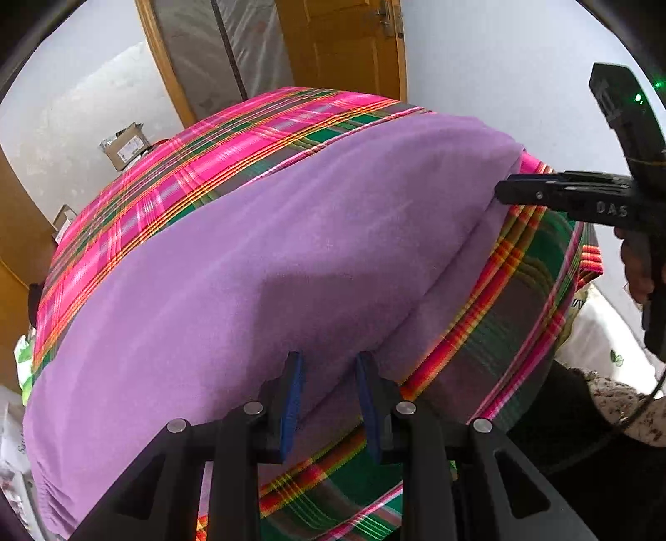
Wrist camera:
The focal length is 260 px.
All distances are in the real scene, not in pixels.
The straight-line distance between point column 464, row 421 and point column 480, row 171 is 204 mm.
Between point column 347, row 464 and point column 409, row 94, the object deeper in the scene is point column 409, row 94.
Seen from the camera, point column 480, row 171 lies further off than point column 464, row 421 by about 78 mm.
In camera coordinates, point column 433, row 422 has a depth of 69 mm.
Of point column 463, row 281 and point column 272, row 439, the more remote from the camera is point column 463, row 281.
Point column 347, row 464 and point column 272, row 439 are 60 mm apart.
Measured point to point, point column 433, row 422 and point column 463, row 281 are 102 mm apart.
